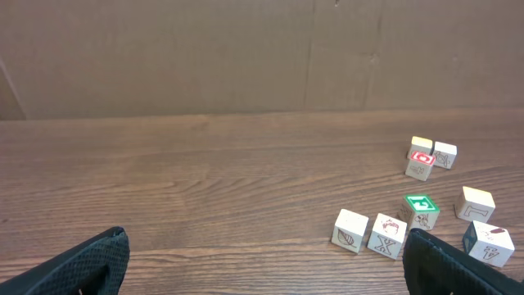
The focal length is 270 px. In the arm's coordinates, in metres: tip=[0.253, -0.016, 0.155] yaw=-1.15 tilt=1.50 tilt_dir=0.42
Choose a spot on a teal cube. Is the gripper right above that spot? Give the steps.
Teal cube: pixel (420, 208)
Going straight down, the gripper lands: below the image
Error right in the image ≈ 0.185 m
Error up in the image ≈ 0.164 m
Image right, in the arm's axes = (cos(yaw), sin(yaw)) = (cos(-1.15), sin(-1.15)) = (0.408, -0.913)
Image up, in the arm's axes = (-sin(yaw), cos(yaw)) = (0.913, 0.408)
Move = error right × image right + error up × image up = 0.185 × (0.408, -0.913) + 0.164 × (0.913, 0.408) = (0.225, -0.102) m
New position = tip + move = (0.253, -0.016) + (0.225, -0.102) = (0.478, -0.118) m
Length of the move = √(0.225² + (-0.102)²) = 0.247 m
Lined up (within 0.02 m)? 0.247 ≥ 0.02, so no
